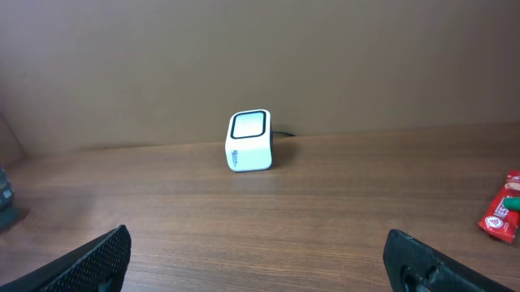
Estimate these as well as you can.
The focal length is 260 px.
How far forward of the tool tip is the red packet, along the tool axis?
0.164 metres.
How should I move, left or right, to get my gripper in line with the red packet?
Right.
